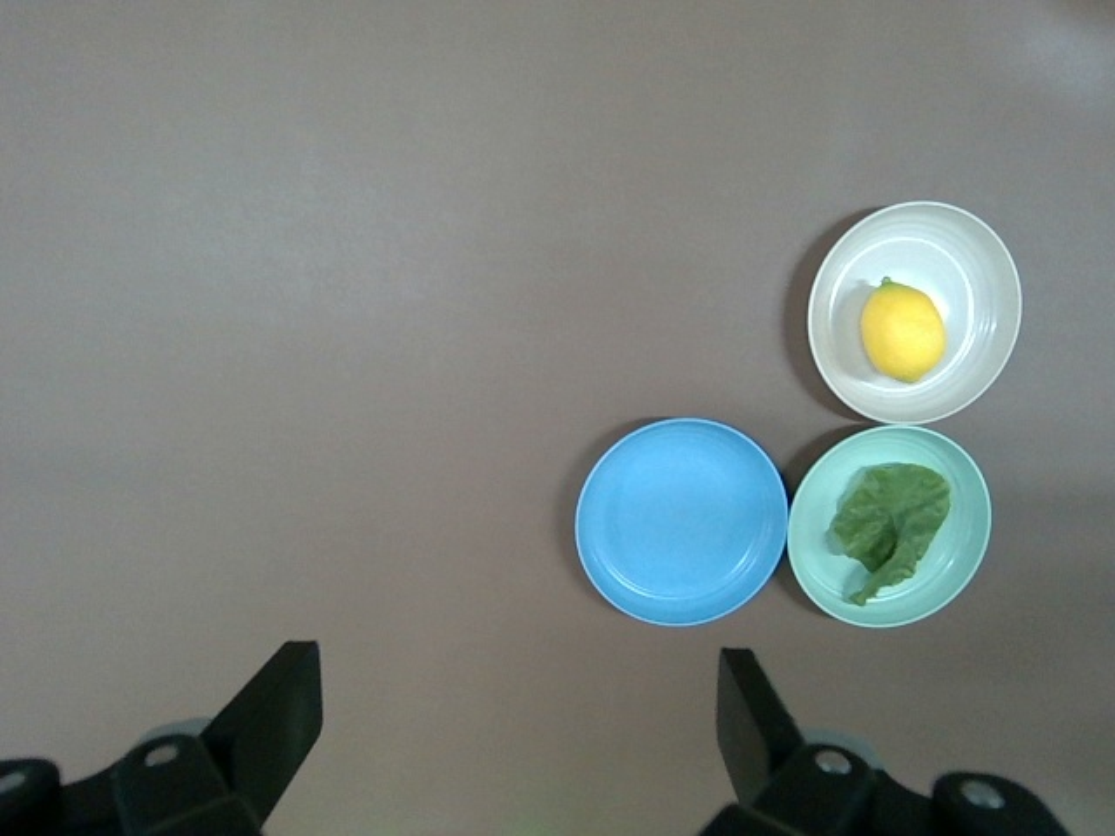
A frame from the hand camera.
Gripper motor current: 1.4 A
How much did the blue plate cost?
Can't tell from the photo.

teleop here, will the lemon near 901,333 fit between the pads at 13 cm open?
Yes

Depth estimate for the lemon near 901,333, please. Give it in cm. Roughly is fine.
57

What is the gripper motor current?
1.4 A

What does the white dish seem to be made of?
It seems to be made of plastic.

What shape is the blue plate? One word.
Round

